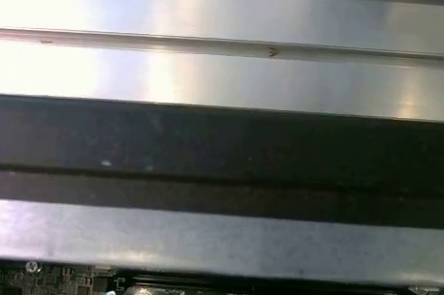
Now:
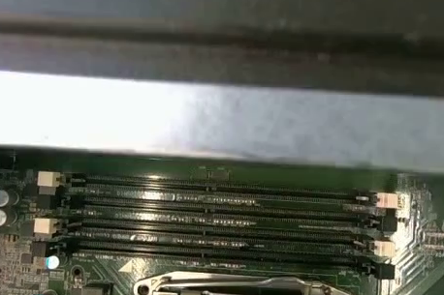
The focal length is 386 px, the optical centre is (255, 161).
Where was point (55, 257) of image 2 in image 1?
[113, 292]
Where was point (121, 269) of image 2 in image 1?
out of view
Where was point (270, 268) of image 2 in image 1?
out of view
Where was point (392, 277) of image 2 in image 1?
out of view
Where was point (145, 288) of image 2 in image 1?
out of view
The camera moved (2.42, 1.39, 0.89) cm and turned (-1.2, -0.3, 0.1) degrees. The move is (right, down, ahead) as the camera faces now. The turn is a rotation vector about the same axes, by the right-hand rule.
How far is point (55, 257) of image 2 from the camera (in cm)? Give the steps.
In image 1: (113, 292)
Lens distortion: small
With the camera's turn undone = (113, 292) rotated by (1.2, 0.3, -0.1) degrees = (116, 283)
Shift in x = 116 − 55 = 61 px
Pixels from centre = 116 − 255 = -139 px
Depth = (focal length × move right − pixels from centre × move ahead) / shift = (386 × 2.42 − (-139) × 0.89) / 61 = (934.12 − (-123.71)) / 61 = 1057.83 / 61 = 17.3 cm
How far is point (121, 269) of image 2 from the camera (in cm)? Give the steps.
In image 1: out of view, so can't triangulate
Depth by eye ≈ 17.9 cm
